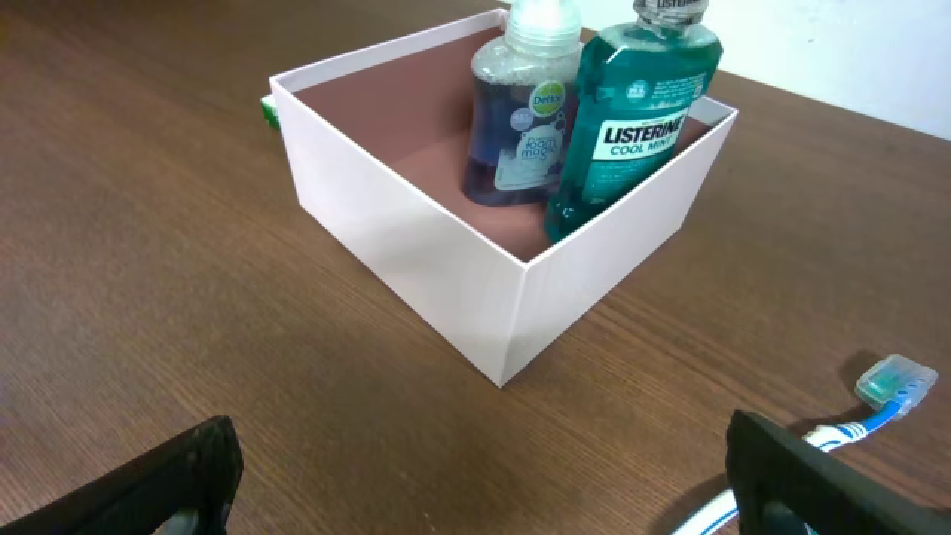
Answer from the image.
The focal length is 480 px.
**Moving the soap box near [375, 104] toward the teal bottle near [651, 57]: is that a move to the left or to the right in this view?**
right

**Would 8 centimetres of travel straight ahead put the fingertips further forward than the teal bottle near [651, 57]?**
no

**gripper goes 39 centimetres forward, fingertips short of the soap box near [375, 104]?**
no

